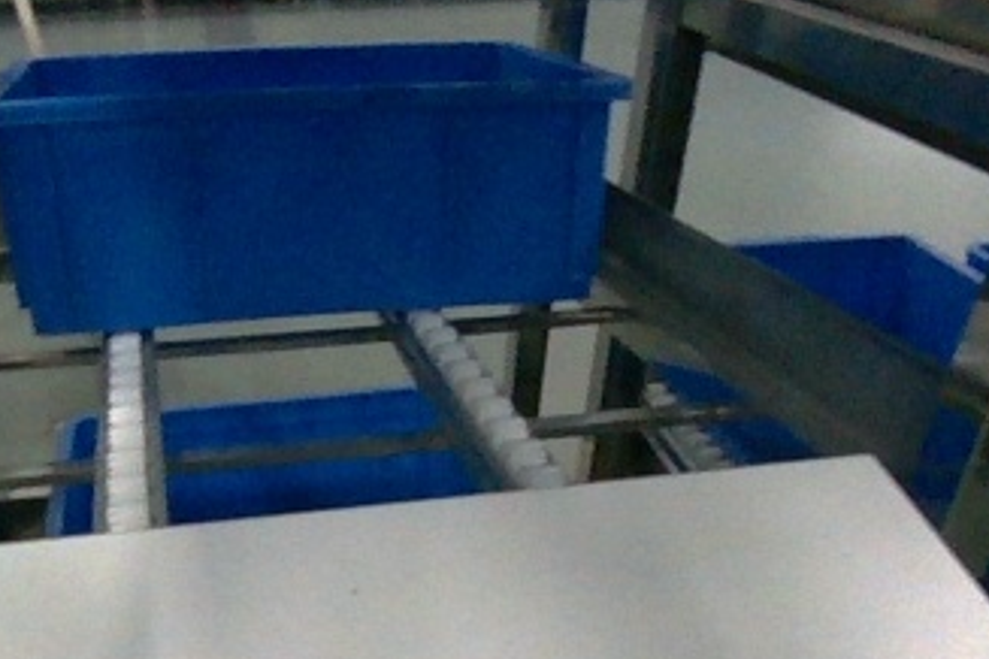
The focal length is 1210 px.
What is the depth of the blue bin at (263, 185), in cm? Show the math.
Real size ≈ 43.3 cm
Edges: (2, 198), (600, 169)
Size in the image = √((600 - 2)² + (198 - 169)²) = 599 px
Distance from the camera = focal length × real size / size in the image = 1210 × 43.3 / 599 = 87.5 cm
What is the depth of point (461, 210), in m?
0.90
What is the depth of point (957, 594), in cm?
48.4
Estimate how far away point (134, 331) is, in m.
0.90
